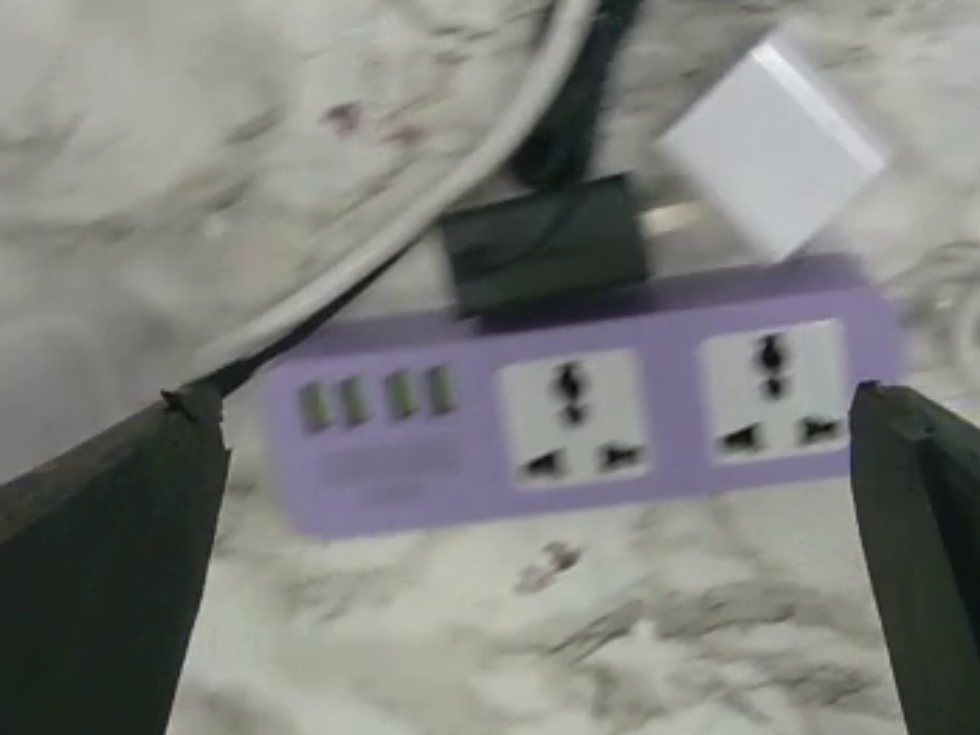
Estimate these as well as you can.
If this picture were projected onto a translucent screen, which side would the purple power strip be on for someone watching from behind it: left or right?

left

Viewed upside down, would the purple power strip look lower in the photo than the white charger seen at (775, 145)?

no

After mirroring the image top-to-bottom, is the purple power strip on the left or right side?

right

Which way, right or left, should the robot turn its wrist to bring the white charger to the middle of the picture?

right

